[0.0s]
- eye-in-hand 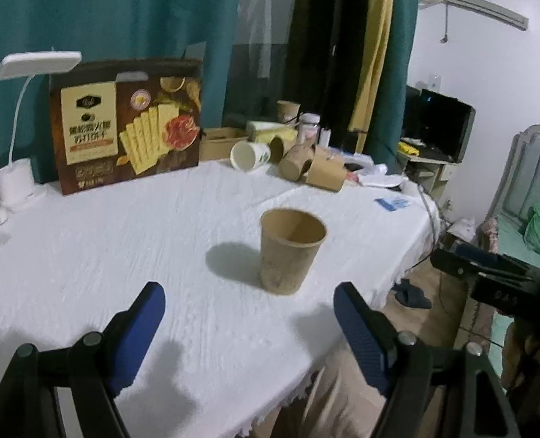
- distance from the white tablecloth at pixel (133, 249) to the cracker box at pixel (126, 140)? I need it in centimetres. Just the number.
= 26.9
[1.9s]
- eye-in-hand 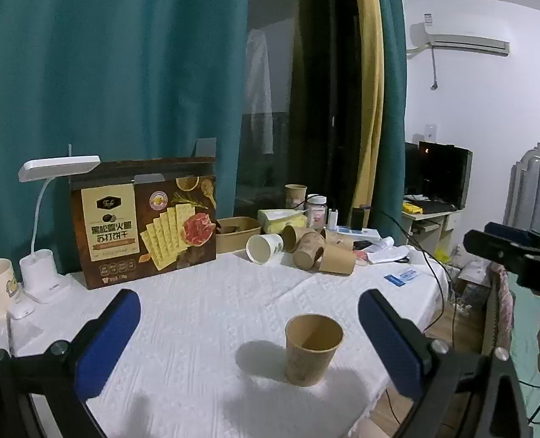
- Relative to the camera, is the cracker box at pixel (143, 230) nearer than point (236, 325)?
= No.
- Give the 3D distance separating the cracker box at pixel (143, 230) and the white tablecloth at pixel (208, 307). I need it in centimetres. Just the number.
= 21.9
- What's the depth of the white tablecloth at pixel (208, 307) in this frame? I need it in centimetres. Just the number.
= 46.8
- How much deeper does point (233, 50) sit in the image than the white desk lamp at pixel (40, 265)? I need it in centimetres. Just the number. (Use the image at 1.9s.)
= 20.1
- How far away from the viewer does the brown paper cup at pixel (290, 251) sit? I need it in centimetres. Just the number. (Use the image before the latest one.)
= 26.0
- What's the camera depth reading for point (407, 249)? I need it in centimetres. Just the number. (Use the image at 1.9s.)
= 71.7
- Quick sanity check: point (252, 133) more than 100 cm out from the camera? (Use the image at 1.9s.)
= Yes.
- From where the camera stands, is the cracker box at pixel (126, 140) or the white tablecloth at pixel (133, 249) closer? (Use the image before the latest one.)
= white tablecloth
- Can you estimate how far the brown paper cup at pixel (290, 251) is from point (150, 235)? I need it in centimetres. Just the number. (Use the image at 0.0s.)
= 22.7
